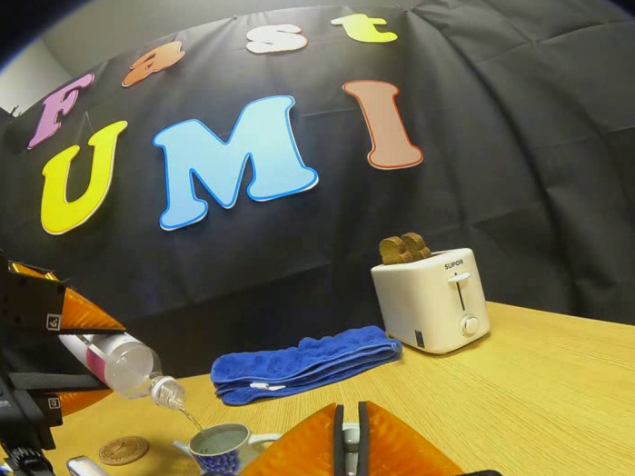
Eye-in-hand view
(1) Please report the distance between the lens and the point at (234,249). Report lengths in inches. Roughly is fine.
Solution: 24 in
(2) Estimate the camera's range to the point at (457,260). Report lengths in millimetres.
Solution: 387 mm
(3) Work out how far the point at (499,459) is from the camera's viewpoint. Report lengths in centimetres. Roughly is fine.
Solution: 12 cm
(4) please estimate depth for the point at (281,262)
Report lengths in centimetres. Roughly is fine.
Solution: 62 cm
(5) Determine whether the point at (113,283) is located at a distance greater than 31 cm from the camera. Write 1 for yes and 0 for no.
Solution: 1
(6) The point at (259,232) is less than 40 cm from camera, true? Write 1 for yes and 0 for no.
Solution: 0
